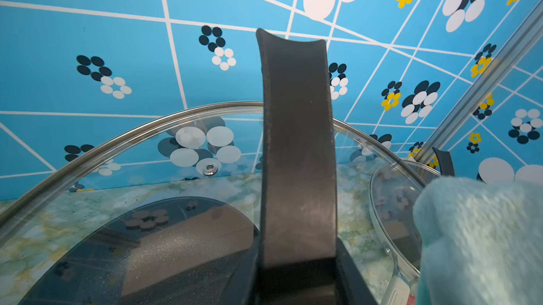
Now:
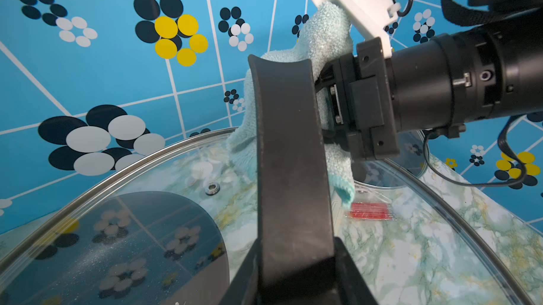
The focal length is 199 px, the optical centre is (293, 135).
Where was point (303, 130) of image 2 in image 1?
moved
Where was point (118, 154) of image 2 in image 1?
[203, 155]
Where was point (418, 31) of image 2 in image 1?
[517, 127]
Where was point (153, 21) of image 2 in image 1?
hidden
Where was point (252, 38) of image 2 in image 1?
[346, 91]
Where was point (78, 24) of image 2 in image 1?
[226, 55]
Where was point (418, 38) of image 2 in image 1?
[515, 134]
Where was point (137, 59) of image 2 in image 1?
[252, 87]
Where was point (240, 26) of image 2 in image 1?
[340, 79]
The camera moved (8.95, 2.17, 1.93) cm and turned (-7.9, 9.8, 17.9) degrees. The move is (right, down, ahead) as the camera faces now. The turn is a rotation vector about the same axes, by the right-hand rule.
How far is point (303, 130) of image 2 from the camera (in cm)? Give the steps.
Match in image 1: it moved, so can't triangulate
Depth ≈ 9.6 cm
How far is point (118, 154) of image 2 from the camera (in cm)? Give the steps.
Match in image 1: (203, 155)
Lens distortion: small
Without the rotation = (203, 155) rotated by (7.9, -9.8, -17.9) degrees = (168, 163)
Parallax in x = 168 - 118 = 50 px
Pixels from centre = 168 - 293 = -125 px
Depth = (focal length × move right - pixels from centre × move ahead) / parallax = (199 × 8.95 - (-125) × 1.93) / 50 = (1781.05 - (-241.25)) / 50 = 2022.3 / 50 = 40.4 cm
